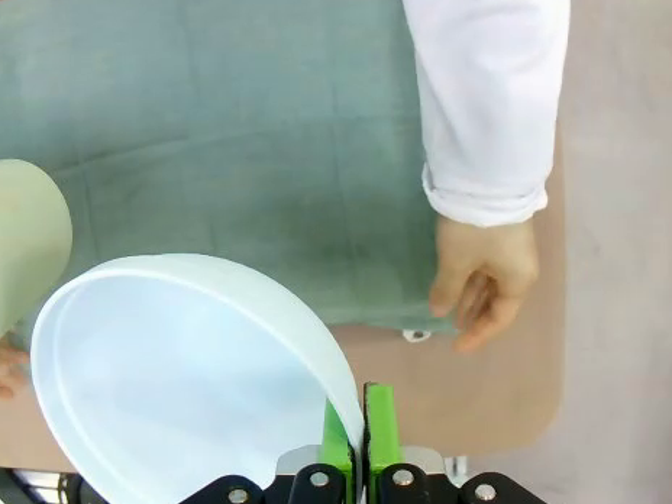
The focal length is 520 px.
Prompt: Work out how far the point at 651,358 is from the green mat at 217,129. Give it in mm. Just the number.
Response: 1523

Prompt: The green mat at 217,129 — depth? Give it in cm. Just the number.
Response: 41.3

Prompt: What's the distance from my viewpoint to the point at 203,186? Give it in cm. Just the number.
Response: 42.0

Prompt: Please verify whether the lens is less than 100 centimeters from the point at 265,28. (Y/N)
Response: Y.

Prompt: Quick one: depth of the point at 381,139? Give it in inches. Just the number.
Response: 16.2

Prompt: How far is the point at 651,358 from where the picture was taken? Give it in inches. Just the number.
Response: 55.4

